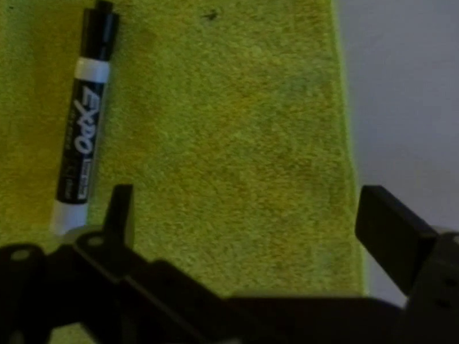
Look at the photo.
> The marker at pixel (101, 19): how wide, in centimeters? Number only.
1.7
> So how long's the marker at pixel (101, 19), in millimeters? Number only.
121
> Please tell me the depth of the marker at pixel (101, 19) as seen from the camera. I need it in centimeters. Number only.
20.3
